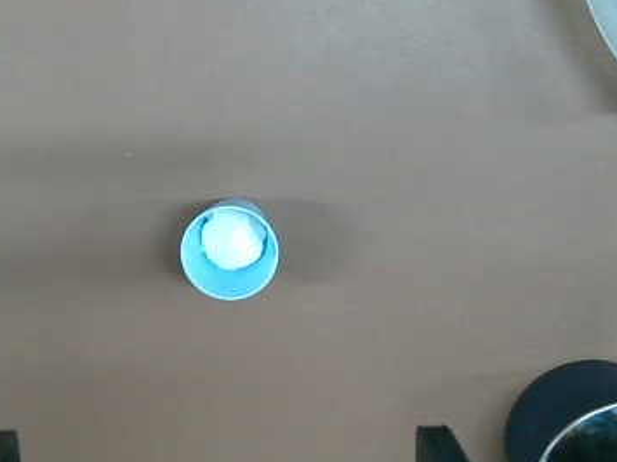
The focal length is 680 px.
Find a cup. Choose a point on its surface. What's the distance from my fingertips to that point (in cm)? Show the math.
Where the fingertips would meet: at (220, 436), depth ≈ 16.4 cm
Cup: at (228, 285), depth ≈ 56.6 cm
Forward = object depth − fingertip depth = 56.6 − 16.4 = 40.2 cm
Right of the fingertips ≈ -2.0 cm
Down from the fingertips ≈ 1.9 cm
Total distance = √(forward² + right² + down²) = √(40.2² + (-2.0)² + 1.9²) = 40.3 cm
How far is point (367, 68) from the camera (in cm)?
57.4
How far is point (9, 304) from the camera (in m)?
0.62
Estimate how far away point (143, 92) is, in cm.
58.1
